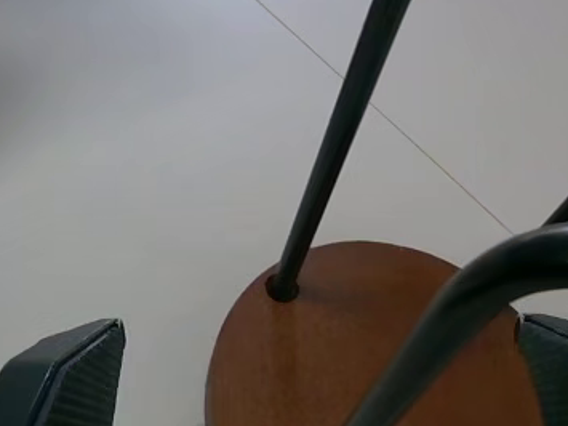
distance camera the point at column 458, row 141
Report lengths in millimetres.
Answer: 244 mm
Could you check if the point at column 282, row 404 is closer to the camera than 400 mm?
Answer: yes
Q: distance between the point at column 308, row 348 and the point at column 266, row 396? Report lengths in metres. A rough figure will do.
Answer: 0.02 m
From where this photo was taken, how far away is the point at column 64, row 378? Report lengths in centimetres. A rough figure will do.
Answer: 7 cm
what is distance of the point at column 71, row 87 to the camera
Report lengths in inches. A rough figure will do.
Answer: 9 in
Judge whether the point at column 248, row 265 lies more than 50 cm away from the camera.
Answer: no
